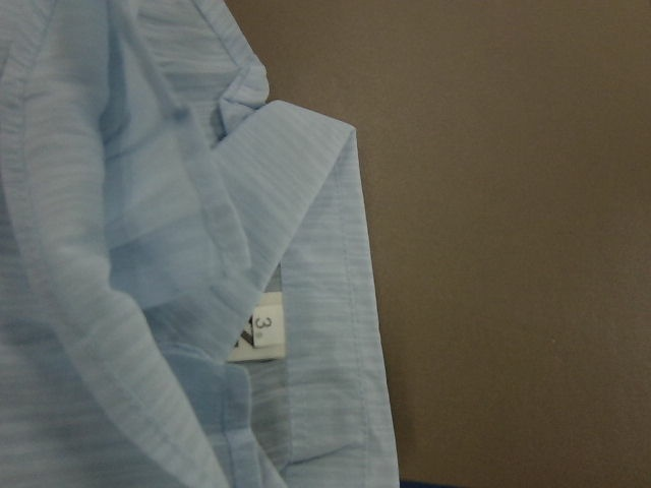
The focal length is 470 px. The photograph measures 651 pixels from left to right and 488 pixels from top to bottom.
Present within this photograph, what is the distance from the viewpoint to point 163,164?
18.3cm

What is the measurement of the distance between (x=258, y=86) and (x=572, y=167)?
18.2 cm

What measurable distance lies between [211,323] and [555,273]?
17.3cm

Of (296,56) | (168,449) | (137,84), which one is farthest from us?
(296,56)

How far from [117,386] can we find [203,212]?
0.070 m

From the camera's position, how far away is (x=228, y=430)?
16.1 centimetres

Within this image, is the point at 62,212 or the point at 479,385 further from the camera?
the point at 479,385

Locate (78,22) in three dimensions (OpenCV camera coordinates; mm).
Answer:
(-94, -84, 178)

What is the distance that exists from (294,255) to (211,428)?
7.2cm

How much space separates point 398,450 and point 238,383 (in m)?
0.069

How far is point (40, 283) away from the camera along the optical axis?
5.81 inches

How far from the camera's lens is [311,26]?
240mm

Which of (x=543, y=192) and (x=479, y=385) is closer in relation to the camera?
(x=479, y=385)

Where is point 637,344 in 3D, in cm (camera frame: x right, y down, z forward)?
(16.1, 5.3, 24.2)

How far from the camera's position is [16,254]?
0.156 meters

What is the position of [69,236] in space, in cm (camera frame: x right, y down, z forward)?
(-8.3, -0.2, 15.3)

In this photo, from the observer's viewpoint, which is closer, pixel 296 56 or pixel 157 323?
pixel 157 323

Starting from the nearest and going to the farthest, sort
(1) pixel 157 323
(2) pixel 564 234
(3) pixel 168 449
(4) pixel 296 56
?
1. (3) pixel 168 449
2. (1) pixel 157 323
3. (4) pixel 296 56
4. (2) pixel 564 234

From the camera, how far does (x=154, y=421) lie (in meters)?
0.143

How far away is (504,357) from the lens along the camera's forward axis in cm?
21.3

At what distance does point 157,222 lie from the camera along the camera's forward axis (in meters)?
0.174

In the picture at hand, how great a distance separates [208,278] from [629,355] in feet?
0.696

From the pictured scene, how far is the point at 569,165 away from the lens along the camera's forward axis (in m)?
0.270
